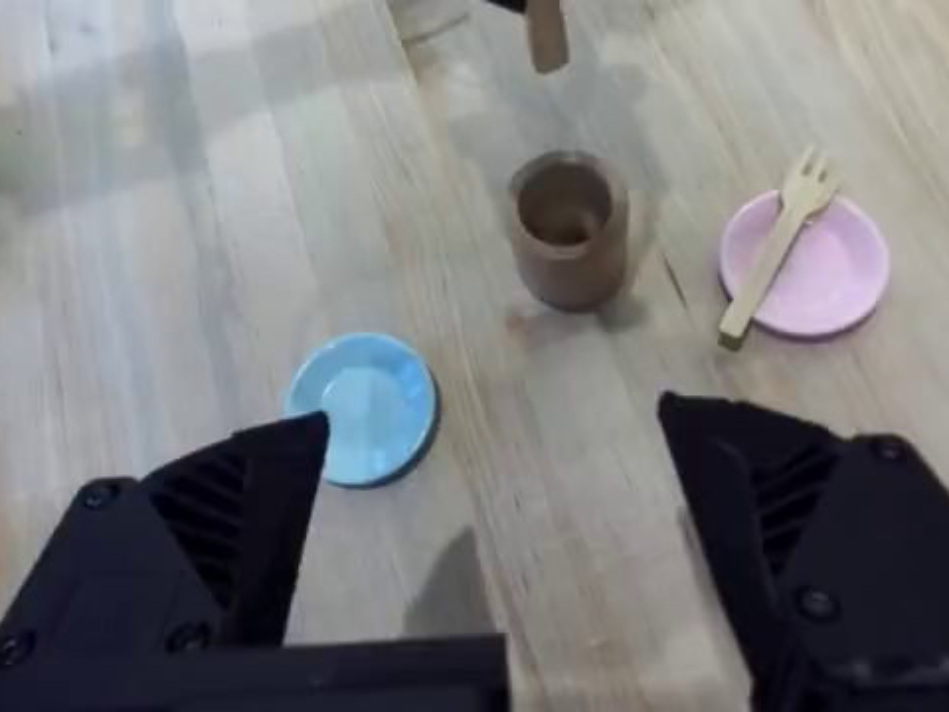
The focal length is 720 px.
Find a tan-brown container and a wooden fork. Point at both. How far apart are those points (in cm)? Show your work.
Tan-brown container: at (564, 230), depth ≈ 38.2 cm
Wooden fork: at (776, 254), depth ≈ 35.3 cm
Difference in the image plane ≈ 10.1 cm
Depth difference = 38.2 − 35.3 = 2.9 cm
Total distance = √(difference in the image plane² + depth difference²) = √(10.1² + 2.9²) = 10.5 cm
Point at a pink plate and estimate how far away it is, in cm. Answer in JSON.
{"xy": [817, 267], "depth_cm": 35.8}
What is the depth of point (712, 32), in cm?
42.0
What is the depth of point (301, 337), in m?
0.395
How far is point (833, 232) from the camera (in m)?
0.362
